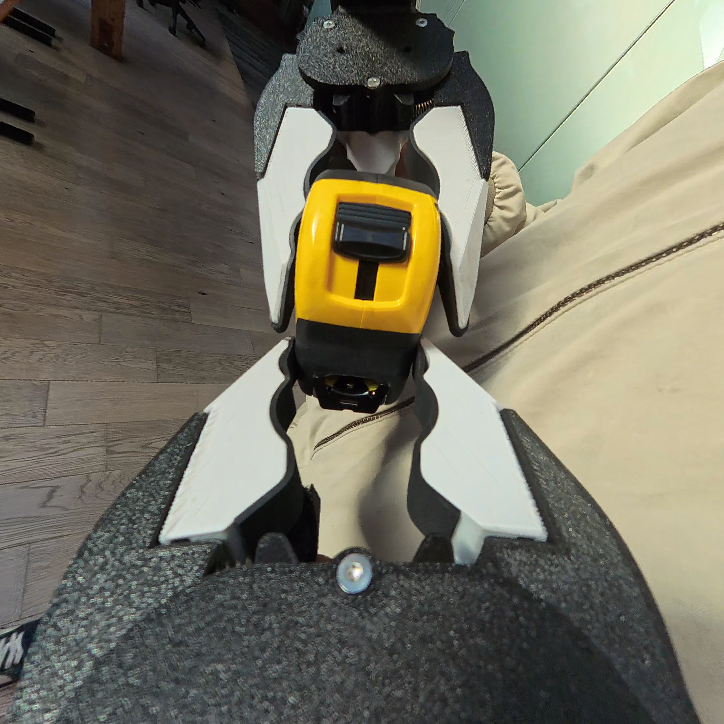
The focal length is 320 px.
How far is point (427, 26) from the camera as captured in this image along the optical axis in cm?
15.3

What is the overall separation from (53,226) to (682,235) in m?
2.009

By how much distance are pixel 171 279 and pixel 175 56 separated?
3323mm

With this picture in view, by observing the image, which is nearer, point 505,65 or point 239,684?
point 239,684

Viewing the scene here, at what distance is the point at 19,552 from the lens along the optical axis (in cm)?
78.8

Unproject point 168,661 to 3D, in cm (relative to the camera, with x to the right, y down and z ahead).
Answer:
(-2.6, 4.0, 4.1)

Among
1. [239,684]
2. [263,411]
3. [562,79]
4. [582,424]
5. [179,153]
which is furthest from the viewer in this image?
[179,153]

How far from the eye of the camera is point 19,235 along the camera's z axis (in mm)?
1273

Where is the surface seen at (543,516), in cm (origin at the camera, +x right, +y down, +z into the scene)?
(3.6, 3.1, 6.4)

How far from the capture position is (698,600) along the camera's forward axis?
0.105 m

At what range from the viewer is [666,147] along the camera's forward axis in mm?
174

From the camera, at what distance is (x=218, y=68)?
3811 mm

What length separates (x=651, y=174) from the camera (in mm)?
174

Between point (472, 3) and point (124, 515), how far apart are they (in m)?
2.303

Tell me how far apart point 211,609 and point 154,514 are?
0.086 ft

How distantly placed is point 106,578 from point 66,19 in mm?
4220

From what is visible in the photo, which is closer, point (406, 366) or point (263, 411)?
point (263, 411)

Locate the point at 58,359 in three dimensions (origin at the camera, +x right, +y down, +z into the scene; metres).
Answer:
(-1.060, -0.009, 1.094)

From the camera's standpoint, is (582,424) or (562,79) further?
(562,79)

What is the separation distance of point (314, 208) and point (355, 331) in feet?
0.137

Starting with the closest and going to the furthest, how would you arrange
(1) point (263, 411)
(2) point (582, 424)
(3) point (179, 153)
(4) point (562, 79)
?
1. (1) point (263, 411)
2. (2) point (582, 424)
3. (4) point (562, 79)
4. (3) point (179, 153)

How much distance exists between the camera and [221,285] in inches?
69.23

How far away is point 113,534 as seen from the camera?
0.059 metres
